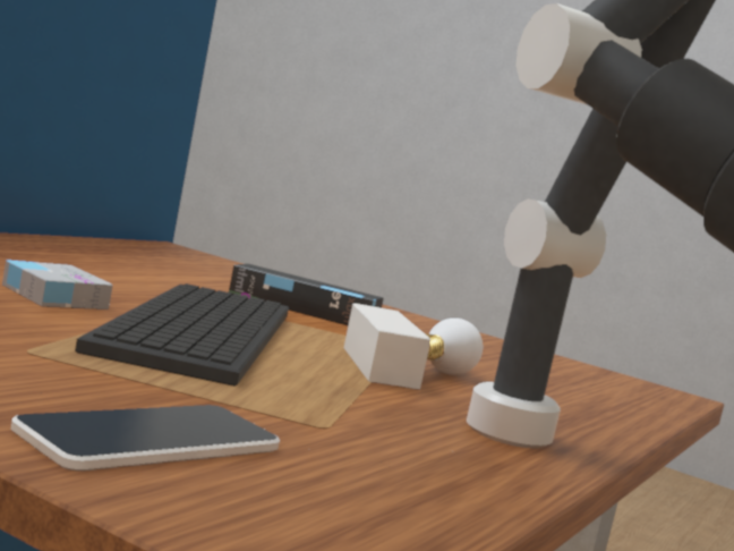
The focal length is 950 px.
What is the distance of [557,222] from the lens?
0.733 m

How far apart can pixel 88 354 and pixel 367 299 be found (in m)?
0.442

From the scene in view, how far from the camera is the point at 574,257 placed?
744 mm

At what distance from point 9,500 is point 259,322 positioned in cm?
47.6

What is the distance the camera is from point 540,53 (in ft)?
2.024

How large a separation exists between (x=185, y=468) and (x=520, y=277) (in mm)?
332

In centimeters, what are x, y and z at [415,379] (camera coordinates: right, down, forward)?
(4.4, 9.5, 87.1)

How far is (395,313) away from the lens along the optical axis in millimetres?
979

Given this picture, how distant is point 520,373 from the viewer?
75.6 centimetres

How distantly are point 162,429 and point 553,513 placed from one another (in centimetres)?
25.2

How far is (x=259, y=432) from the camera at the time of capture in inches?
24.33

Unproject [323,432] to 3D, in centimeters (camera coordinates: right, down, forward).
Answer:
(-3.1, 11.2, 67.7)

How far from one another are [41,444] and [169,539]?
0.117 metres

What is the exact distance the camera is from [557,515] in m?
0.605

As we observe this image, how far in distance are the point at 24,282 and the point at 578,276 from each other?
20.59 inches

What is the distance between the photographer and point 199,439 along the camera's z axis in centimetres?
57.9

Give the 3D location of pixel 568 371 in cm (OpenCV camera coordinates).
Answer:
(24.4, 11.6, 115.0)

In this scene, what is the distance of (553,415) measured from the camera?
75.5 cm
